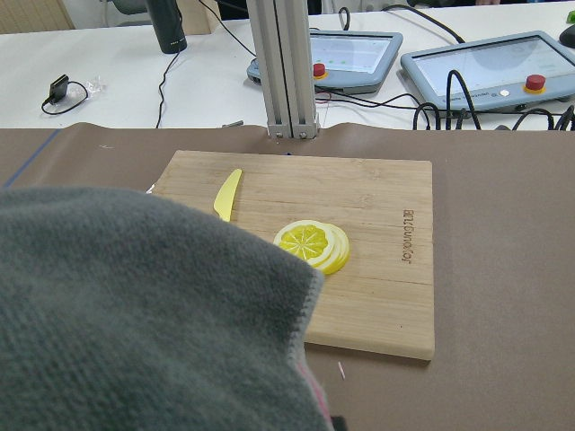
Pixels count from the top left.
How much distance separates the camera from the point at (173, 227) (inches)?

5.1 inches

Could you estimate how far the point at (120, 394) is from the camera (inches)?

3.8 inches

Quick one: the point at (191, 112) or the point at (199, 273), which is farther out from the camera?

the point at (191, 112)

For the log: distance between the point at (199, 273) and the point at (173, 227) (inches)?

0.6 inches

